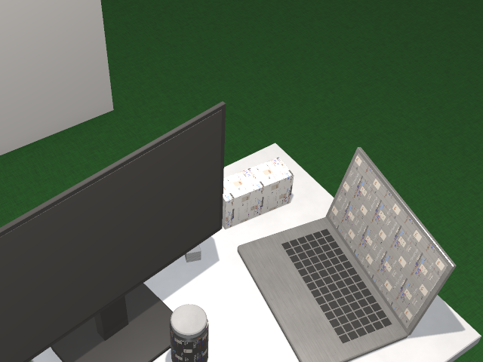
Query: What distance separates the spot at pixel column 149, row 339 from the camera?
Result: ~137 centimeters
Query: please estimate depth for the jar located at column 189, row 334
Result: ~124 centimeters
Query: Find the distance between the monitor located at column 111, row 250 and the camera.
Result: ~119 centimeters
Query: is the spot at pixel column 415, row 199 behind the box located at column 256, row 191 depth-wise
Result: yes
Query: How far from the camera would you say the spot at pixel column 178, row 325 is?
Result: ~125 centimeters
